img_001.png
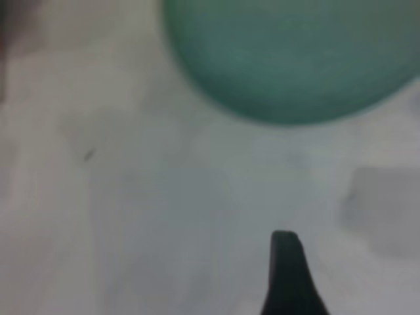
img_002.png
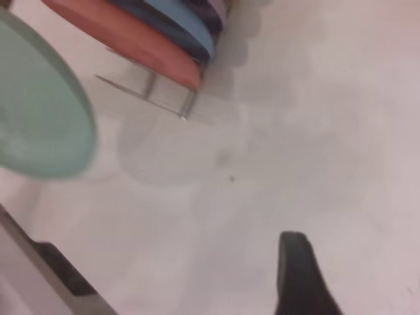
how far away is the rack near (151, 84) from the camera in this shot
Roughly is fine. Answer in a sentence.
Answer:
From the lens, the rack near (151, 84) is about 57cm away.
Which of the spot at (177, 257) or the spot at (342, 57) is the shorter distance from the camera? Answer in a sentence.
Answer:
In this photo, of the spot at (177, 257) and the spot at (342, 57), the one closer to the camera is the spot at (342, 57).
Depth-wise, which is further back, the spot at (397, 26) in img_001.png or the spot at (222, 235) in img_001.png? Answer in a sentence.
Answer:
Measured from the camera, the farther of the spot at (397, 26) in img_001.png and the spot at (222, 235) in img_001.png is the spot at (222, 235) in img_001.png.
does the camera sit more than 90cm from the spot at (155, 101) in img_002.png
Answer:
No
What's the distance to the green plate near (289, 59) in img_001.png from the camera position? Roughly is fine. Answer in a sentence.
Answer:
Looking through the camera, the green plate near (289, 59) in img_001.png is about 27cm away.
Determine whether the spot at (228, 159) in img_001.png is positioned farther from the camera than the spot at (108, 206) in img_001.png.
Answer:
No
